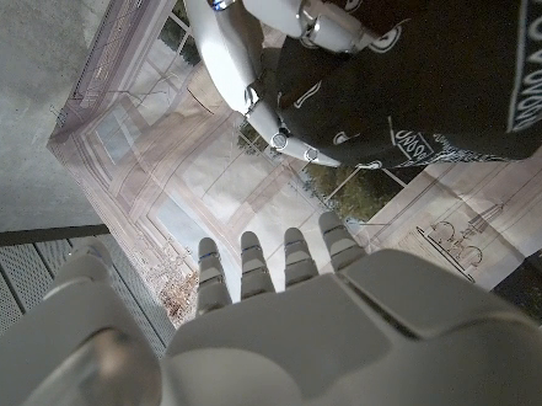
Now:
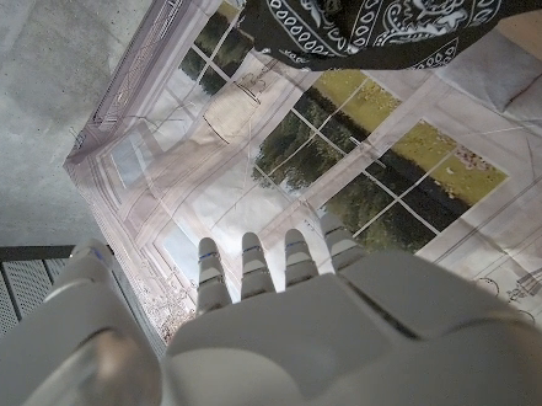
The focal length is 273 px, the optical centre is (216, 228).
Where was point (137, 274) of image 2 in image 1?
[133, 247]
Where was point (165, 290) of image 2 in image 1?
[161, 259]
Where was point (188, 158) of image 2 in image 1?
[175, 130]
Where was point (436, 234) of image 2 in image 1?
[403, 186]
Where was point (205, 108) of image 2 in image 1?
[188, 79]
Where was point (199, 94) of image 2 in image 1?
[181, 64]
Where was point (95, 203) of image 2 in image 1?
[85, 181]
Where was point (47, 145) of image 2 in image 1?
[27, 126]
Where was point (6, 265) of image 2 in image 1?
out of view
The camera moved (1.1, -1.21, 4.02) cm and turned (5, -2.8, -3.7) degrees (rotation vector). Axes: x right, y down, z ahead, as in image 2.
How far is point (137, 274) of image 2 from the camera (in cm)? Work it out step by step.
In image 1: (133, 247)
Lens distortion: small
Without the rotation = (133, 247) rotated by (-5, 2.8, 3.7) degrees = (145, 266)
Disparity in x = 145 − 137 = 8 px, too small to triangulate
Depth by eye ≈ 71.6 cm
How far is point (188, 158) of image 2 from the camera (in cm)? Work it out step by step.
In image 1: (175, 130)
Lens distortion: small, but non-square pixels can throw off triangulation
Depth by eye ≈ 67.4 cm
